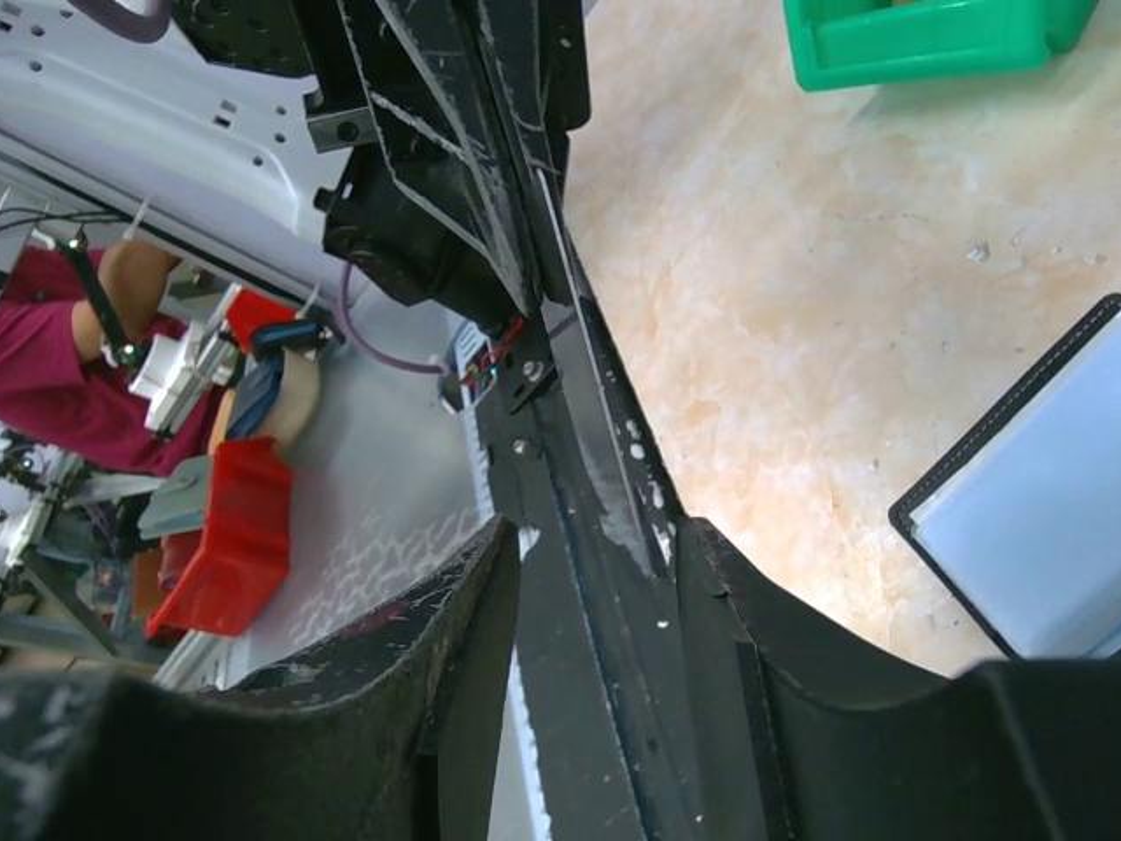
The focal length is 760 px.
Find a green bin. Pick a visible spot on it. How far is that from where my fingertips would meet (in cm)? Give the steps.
Where the fingertips would meet: at (600, 530), depth ~ 14.9 cm
Green bin: at (864, 42), depth ~ 32.1 cm
Ahead = object depth - fingertip depth = 32.1 - 14.9 = 17.2 cm
Right of the fingertips ~ 10.8 cm
Down from the fingertips ~ -18.4 cm
Straight-line distance = sqrt(ahead**2 + right**2 + down**2) = sqrt(17.2**2 + 10.8**2 + (-18.4)**2) = 27.4 cm
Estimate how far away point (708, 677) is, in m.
0.102
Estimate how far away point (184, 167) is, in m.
0.419
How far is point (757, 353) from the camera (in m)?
0.359
